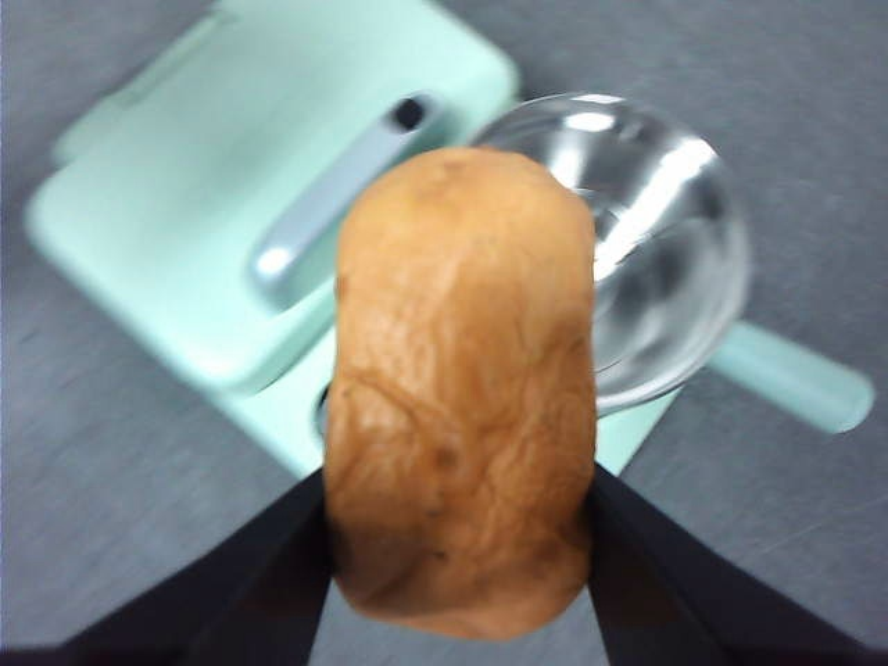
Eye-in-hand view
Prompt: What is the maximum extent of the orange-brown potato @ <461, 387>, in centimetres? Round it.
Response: About 8cm, I think.

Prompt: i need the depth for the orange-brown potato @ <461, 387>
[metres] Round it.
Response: Roughly 0.10m from the viewpoint.

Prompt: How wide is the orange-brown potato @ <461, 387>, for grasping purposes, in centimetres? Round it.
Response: 4cm or so.

